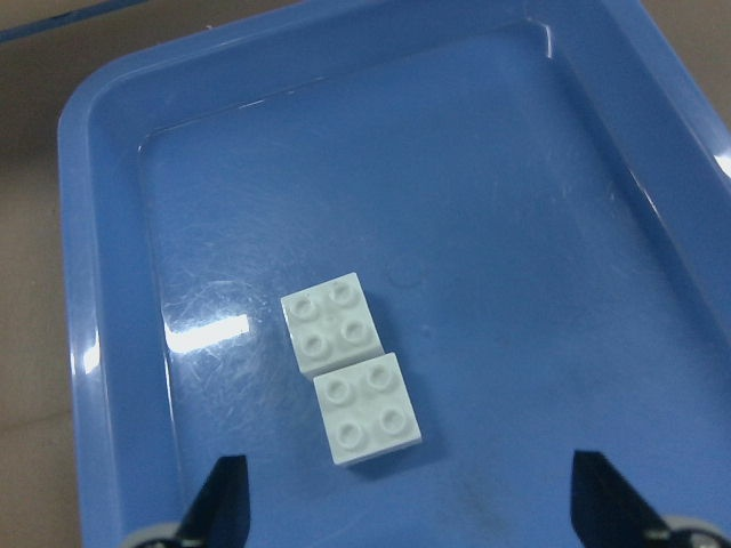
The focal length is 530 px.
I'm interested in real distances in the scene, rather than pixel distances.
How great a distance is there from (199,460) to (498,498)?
11.5 cm

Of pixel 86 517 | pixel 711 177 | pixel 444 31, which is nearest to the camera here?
pixel 86 517

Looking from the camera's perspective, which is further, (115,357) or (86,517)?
(115,357)

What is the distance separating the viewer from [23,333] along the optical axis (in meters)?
0.240

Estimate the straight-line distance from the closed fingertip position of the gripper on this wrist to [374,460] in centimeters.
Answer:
4.4

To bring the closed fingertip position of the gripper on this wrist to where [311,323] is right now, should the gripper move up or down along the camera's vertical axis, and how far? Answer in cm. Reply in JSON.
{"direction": "up", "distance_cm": 3.9}

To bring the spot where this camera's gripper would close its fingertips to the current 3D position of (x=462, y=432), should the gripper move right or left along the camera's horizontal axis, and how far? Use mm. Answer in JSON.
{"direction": "right", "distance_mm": 24}

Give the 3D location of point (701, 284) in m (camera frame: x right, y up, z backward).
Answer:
(0.131, -0.004, -0.208)

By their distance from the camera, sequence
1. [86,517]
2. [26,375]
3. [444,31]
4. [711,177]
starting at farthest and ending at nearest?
[444,31]
[26,375]
[711,177]
[86,517]

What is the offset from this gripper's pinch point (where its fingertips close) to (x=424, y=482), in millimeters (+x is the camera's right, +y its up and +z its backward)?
(9, -19, -36)

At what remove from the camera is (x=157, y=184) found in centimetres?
26.1

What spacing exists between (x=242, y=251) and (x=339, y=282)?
5.9 centimetres

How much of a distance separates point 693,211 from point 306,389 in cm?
16.8

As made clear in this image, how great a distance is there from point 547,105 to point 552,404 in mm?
139

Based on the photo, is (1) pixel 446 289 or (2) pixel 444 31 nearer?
(1) pixel 446 289

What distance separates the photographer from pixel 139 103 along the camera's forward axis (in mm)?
260

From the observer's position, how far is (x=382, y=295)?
225 millimetres

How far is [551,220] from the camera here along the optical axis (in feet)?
0.750

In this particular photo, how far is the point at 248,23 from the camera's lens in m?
0.254

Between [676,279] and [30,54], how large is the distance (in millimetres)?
360

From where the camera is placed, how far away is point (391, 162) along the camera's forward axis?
0.250 metres

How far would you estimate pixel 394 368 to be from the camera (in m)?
0.195

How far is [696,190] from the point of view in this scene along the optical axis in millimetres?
205

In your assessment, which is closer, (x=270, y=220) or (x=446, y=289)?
(x=446, y=289)

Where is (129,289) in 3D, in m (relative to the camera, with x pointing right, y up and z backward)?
(-0.102, -0.007, -0.227)

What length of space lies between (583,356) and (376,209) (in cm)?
10.6

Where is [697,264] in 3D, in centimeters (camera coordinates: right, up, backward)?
(13.0, 0.4, -20.9)
